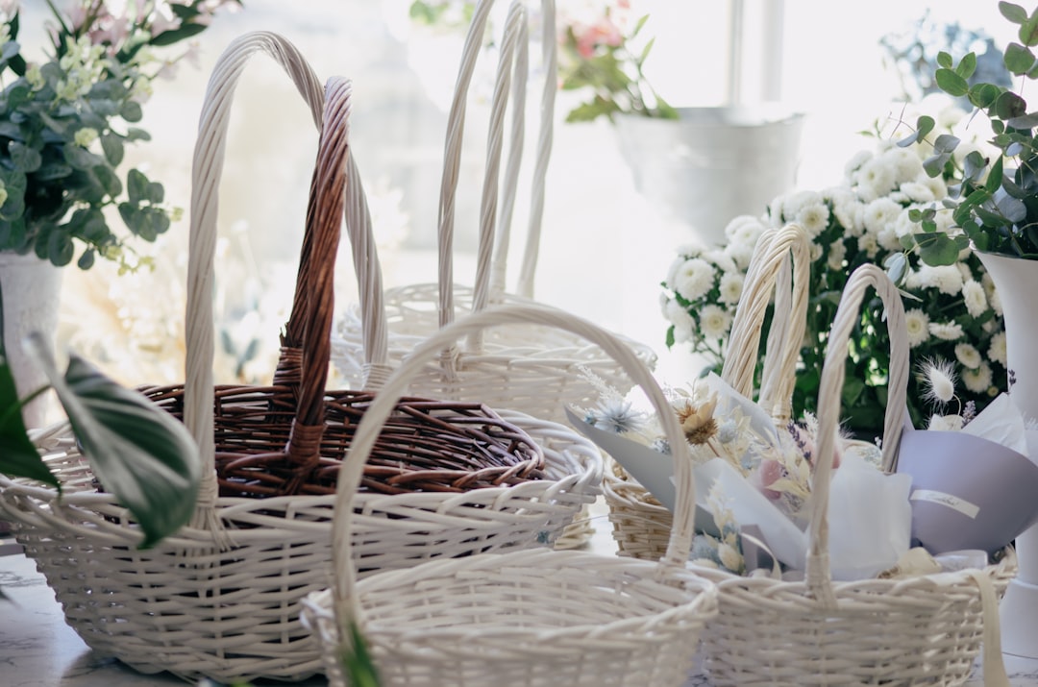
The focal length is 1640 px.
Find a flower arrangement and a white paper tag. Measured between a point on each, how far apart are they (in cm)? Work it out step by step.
Flower arrangement: at (839, 250), depth: about 176.6 cm
White paper tag: at (947, 502), depth: about 131.1 cm
Offset across the image: about 22.6 cm
Depth offset = 176.6 - 131.1 = 45.5 cm
Straight-line distance = sqrt(offset across the image^2 + depth offset^2) = sqrt(22.6^2 + 45.5^2) = 50.8 cm
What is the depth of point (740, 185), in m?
2.351
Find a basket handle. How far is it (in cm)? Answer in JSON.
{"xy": [308, 276], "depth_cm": 127.7}
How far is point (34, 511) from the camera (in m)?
1.288
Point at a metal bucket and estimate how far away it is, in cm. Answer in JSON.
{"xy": [713, 163], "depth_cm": 235.1}
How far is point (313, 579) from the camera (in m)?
1.279
